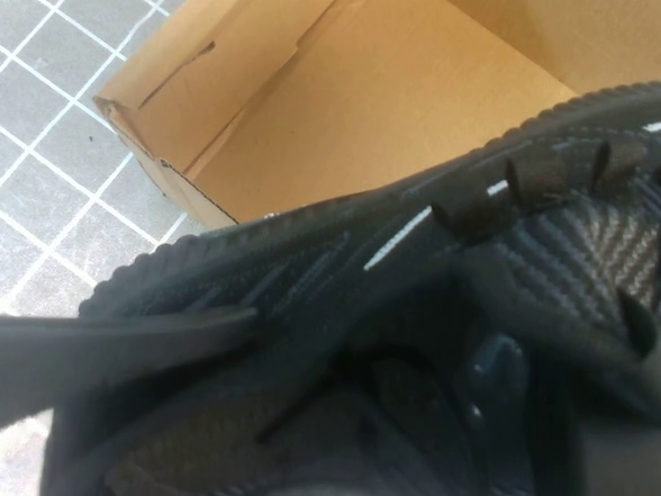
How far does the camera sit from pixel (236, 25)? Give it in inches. 12.3 in
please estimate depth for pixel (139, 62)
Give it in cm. 28.0 cm
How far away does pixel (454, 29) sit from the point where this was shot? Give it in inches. 16.2 in
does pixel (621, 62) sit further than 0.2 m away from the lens yes
